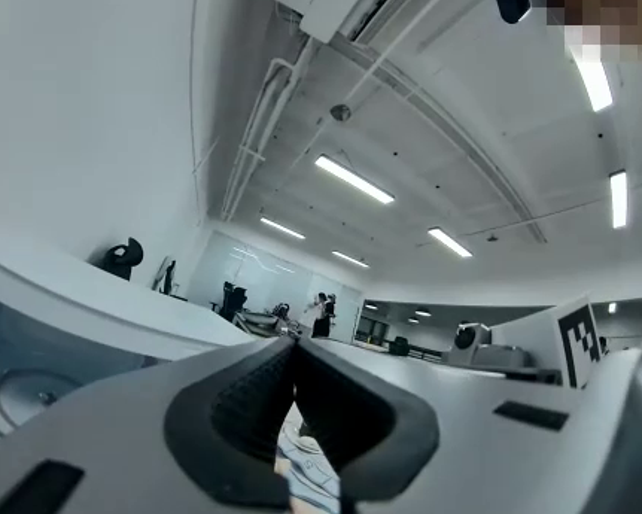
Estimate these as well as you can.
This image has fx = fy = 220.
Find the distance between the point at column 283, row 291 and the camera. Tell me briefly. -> About 4.84 m.
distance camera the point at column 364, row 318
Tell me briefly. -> It's about 5.04 m away.
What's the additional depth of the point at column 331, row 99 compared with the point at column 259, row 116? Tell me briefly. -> Roughly 0.48 m.
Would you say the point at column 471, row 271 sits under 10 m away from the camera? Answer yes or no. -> Yes.
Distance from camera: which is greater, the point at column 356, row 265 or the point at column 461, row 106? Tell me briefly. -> That would be the point at column 356, row 265.
